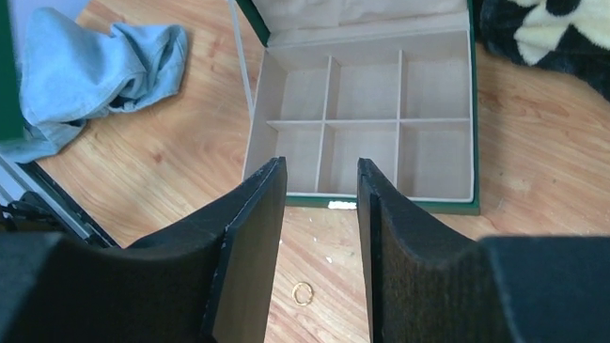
Tell me whether the box located at 365,86 is left or right of the end effector. Return JSON.
=> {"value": "right"}
